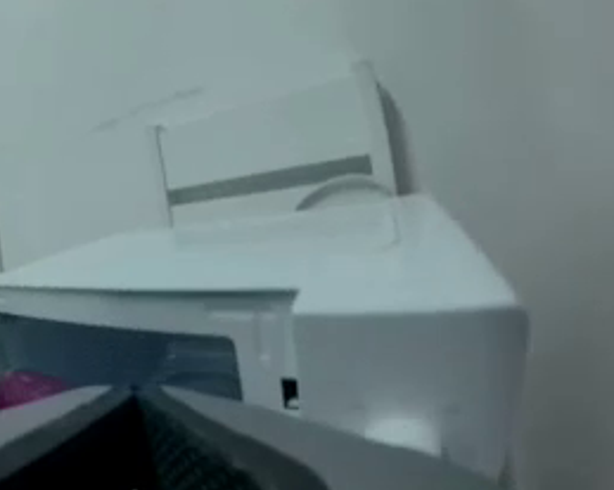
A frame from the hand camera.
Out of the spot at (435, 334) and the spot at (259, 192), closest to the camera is the spot at (435, 334).
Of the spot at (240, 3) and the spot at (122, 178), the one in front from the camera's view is the spot at (240, 3).
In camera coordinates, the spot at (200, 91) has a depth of 52.1cm.
